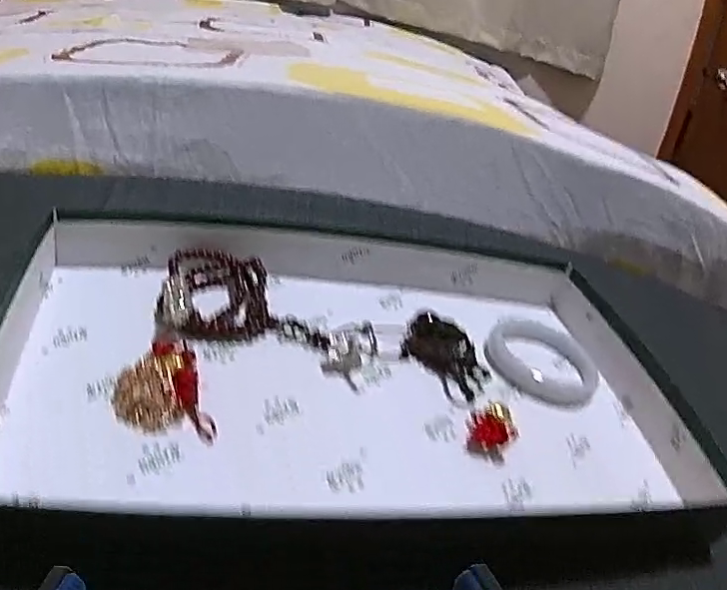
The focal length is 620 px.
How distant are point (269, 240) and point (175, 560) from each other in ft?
0.694

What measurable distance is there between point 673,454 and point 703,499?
3.3 cm

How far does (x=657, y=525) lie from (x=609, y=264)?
421 millimetres

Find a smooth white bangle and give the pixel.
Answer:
(541,366)

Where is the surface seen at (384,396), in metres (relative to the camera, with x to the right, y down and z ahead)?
(0.010, 0.047, 0.286)

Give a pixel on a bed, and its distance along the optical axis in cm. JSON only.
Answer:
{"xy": [172, 77], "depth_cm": 53.2}

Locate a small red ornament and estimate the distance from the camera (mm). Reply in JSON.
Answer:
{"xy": [491, 431], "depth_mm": 269}

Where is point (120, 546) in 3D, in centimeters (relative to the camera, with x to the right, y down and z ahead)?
(-7.2, 7.4, 16.2)

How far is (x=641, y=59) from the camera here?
1.958 meters

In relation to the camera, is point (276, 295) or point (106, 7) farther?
point (106, 7)

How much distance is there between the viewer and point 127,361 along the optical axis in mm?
265

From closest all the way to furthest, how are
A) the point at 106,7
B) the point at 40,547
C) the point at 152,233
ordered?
the point at 40,547 < the point at 152,233 < the point at 106,7

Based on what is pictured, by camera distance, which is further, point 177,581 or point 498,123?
point 498,123

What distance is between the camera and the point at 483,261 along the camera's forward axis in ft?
1.280

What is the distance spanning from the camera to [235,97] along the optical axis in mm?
537

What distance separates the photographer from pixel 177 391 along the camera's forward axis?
0.244 metres

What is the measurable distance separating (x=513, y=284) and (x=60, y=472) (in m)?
0.300

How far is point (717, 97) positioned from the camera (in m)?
2.004

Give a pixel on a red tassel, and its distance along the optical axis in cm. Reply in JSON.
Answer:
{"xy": [162, 391], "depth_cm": 24.2}

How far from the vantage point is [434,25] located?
1.786m

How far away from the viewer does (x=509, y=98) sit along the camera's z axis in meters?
0.923
